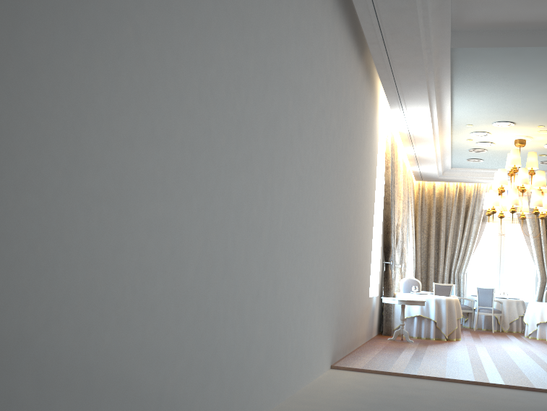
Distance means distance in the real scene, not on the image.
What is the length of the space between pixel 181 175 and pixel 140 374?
1.01 meters

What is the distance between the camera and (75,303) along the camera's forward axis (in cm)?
249

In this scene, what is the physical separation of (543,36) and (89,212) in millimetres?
7646

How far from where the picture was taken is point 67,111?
2371 mm

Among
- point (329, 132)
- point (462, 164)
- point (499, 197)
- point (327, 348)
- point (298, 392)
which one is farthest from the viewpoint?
point (462, 164)

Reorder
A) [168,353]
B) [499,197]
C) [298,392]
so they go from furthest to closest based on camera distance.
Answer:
[499,197], [298,392], [168,353]

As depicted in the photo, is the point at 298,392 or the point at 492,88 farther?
the point at 492,88

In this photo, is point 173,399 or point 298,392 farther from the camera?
point 298,392

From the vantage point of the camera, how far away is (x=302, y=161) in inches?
234

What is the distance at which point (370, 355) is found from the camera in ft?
30.1

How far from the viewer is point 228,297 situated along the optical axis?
13.7 ft

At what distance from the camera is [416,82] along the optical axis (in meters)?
9.56

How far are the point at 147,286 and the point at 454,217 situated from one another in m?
16.5

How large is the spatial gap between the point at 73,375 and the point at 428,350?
875 cm

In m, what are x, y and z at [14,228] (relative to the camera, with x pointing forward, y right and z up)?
(2.13, -0.84, -0.07)

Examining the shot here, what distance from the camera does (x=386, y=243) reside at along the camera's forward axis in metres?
13.0

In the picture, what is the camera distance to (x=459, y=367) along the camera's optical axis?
8.51m

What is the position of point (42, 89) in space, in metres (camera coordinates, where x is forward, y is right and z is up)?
(2.23, -0.79, 0.40)

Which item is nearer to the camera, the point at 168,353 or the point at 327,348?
the point at 168,353

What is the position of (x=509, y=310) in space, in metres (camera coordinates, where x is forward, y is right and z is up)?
(16.34, 6.08, -2.70)

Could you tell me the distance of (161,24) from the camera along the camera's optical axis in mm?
3054

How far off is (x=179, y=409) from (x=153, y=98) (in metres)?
1.67

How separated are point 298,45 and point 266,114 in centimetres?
112
